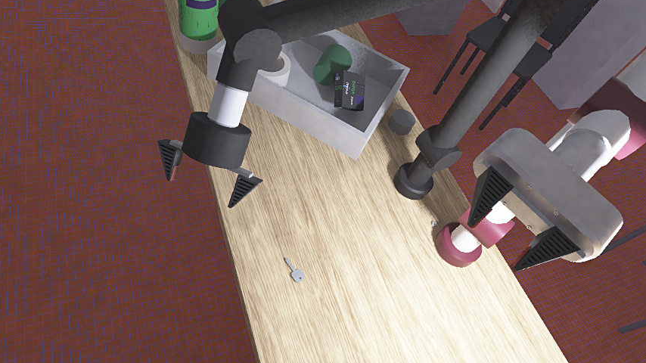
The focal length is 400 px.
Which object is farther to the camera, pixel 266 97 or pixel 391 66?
pixel 391 66

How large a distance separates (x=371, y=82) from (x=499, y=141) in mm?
693

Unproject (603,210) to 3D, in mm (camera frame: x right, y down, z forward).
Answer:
(267, 28, 382)

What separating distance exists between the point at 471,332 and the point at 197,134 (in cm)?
59.1

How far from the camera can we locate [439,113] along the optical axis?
257.3 cm

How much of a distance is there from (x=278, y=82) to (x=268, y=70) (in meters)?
0.077

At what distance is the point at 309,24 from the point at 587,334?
2112 millimetres

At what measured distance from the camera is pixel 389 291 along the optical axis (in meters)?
0.739

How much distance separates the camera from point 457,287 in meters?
0.779

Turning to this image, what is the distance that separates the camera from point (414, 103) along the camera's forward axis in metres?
2.567

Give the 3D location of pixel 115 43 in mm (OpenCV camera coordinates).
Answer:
(-1159, -770, 2226)

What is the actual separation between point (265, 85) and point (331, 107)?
0.185m

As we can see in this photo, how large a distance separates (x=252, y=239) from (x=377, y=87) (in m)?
0.560

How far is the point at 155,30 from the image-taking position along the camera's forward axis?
236.4cm

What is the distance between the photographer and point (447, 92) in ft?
8.920

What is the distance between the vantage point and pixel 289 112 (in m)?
0.892

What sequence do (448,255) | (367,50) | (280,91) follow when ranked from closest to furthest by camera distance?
(448,255) → (280,91) → (367,50)

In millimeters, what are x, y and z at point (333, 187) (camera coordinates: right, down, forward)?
(22, 14, 842)

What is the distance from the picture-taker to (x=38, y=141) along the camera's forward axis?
1774mm

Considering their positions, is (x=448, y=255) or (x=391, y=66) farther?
(x=391, y=66)

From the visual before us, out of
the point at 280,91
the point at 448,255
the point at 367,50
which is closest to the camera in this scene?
the point at 448,255

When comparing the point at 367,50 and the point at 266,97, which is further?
the point at 367,50

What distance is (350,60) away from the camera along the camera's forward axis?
100.7 centimetres
